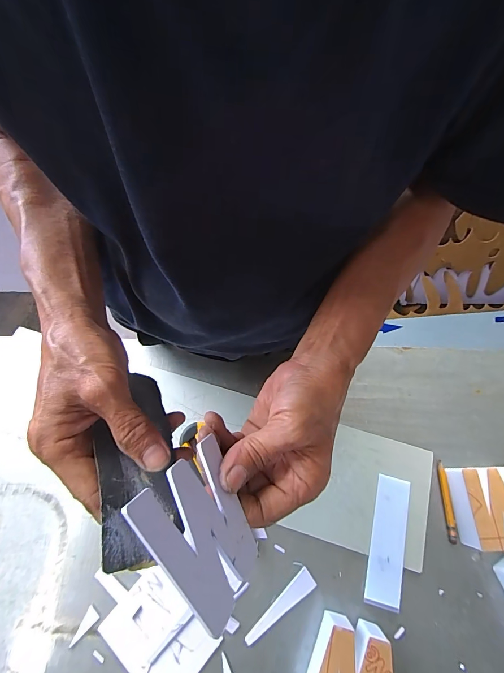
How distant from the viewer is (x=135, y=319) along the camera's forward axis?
37.2cm

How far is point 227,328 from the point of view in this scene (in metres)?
0.323

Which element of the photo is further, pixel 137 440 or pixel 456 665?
pixel 456 665

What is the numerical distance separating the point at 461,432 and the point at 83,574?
0.500 metres

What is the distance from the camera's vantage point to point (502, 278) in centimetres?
125.0

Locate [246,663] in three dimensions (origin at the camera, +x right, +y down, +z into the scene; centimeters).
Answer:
(-0.6, 34.9, 35.8)

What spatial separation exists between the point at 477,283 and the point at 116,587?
4.643 feet

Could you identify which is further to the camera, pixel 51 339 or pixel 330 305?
pixel 330 305

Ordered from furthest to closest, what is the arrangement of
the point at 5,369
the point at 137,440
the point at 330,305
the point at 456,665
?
the point at 5,369
the point at 456,665
the point at 330,305
the point at 137,440

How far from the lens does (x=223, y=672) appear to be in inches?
13.96

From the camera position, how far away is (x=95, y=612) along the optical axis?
0.373m

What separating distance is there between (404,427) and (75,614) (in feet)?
1.475

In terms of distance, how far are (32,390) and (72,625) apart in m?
0.296

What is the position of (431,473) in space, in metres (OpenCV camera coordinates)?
(0.229, 0.174, 0.426)

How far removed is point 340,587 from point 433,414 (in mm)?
243

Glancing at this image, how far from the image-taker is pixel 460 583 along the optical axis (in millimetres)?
383

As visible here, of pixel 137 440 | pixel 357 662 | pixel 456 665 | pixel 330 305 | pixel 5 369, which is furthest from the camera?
pixel 5 369

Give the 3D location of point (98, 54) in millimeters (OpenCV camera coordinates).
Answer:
(-77, -141, 168)

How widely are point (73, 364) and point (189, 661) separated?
36.2 cm

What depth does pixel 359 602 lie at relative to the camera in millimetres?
375

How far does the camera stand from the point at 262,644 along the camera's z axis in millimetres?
367

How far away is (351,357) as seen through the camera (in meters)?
0.264
